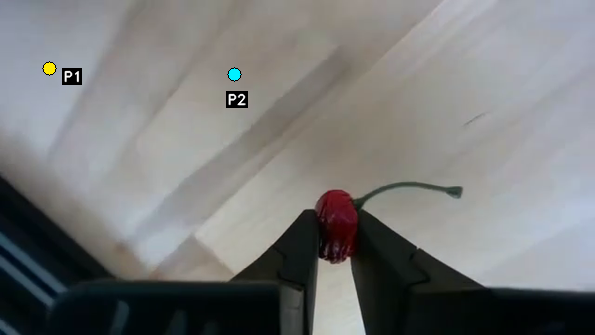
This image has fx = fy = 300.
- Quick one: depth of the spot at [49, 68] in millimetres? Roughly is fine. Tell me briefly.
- About 107 millimeters from the camera.
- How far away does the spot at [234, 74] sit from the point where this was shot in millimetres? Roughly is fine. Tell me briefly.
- Estimated at 96 millimeters.
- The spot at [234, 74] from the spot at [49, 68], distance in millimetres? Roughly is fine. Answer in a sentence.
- My estimate is 70 millimeters.
